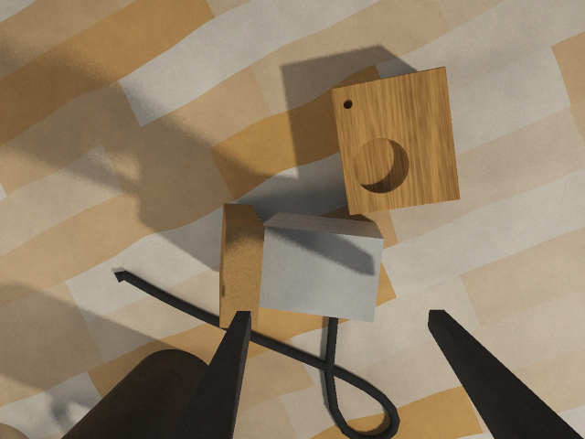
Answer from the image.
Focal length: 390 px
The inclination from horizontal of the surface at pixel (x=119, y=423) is 90 degrees.
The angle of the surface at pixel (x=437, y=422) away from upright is 90 degrees.
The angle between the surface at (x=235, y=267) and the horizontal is 18 degrees.
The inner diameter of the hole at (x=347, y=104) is 0.5 centimeters.
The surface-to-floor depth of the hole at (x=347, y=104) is 0.7 centimeters.
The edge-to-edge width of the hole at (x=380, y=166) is 2.9 centimeters.
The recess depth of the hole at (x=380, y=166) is 0.8 centimeters.
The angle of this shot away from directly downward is 11 degrees.
